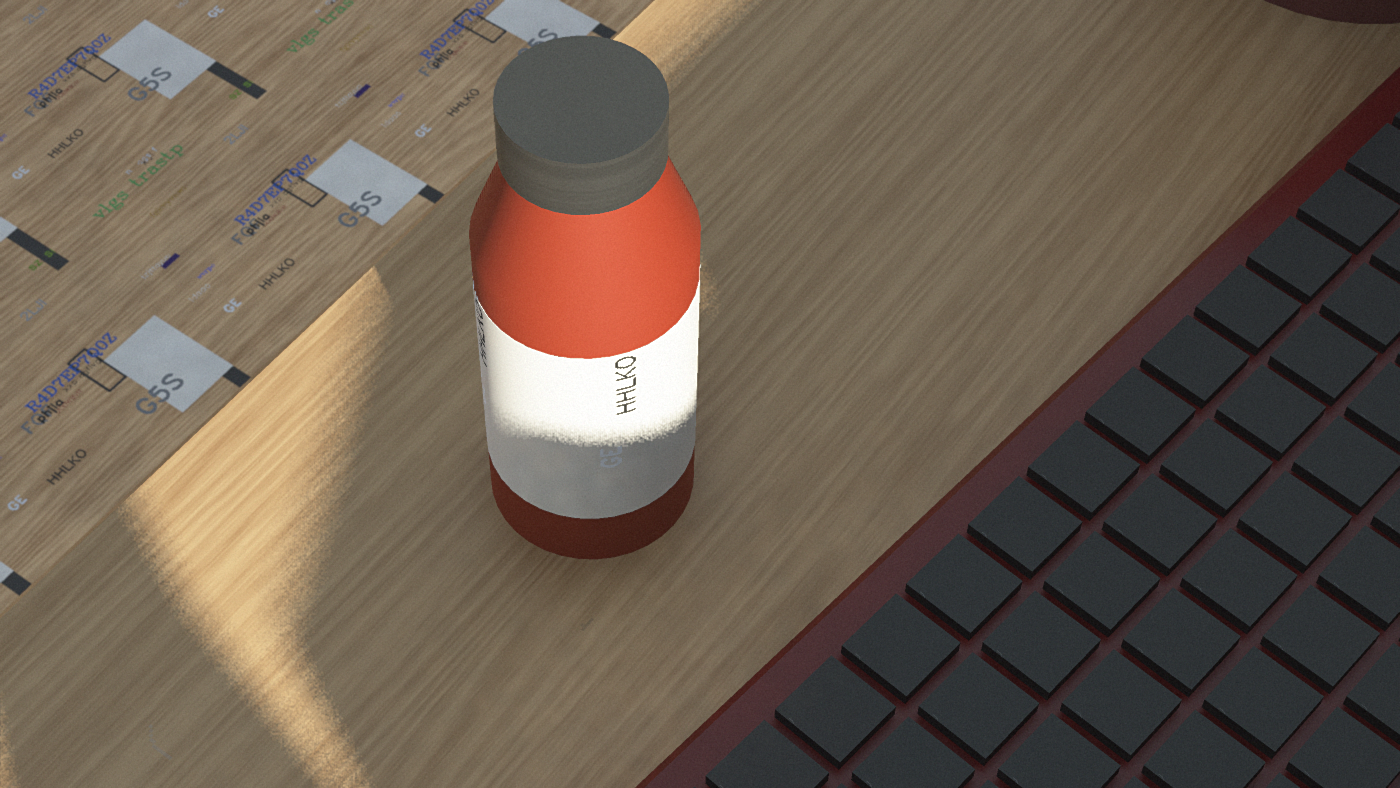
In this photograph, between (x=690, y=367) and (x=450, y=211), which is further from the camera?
(x=450, y=211)

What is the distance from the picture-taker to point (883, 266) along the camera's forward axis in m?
0.54

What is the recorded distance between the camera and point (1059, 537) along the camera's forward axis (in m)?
0.47

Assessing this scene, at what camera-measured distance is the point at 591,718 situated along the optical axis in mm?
466

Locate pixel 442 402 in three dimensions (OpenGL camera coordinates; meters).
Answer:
(-0.055, -0.002, -0.510)

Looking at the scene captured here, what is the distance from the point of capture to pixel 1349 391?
19.64 inches

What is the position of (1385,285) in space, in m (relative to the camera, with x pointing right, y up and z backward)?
(0.146, 0.023, -0.512)

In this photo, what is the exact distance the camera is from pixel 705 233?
0.54m

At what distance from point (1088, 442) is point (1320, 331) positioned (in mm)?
59

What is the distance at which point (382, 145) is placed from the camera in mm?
1600

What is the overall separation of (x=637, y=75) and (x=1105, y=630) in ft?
0.47

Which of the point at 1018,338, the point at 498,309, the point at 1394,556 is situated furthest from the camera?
the point at 1018,338

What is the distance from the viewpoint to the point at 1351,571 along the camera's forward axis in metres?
0.47

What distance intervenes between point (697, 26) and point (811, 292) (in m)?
0.09

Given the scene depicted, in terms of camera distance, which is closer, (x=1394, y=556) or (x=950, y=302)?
(x=1394, y=556)

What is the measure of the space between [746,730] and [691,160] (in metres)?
0.16

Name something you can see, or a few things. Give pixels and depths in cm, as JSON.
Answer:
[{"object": "bottle", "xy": [587, 301], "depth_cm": 42.3}]

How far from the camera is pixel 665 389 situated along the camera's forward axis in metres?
0.45
